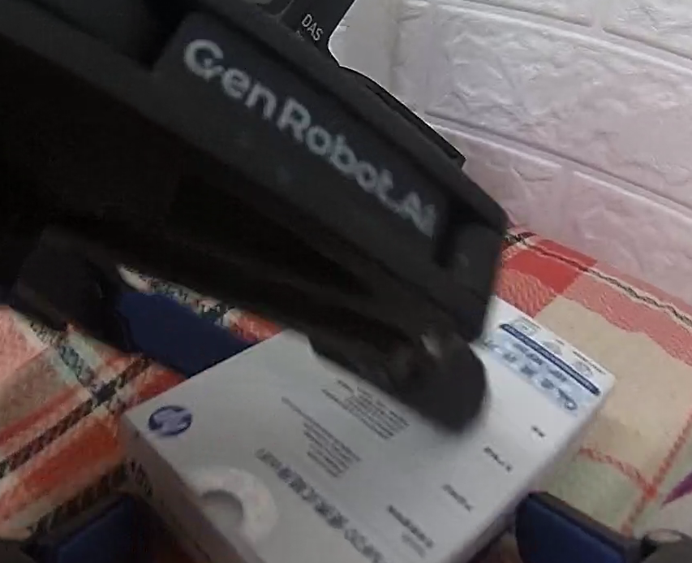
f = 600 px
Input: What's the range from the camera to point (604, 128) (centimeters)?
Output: 28.4
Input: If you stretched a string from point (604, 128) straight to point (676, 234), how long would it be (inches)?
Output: 2.5
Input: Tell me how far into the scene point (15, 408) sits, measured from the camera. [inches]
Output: 6.6
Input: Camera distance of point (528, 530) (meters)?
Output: 0.119
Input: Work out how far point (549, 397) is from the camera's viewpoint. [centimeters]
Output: 14.4
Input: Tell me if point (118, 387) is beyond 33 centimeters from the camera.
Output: Nope.
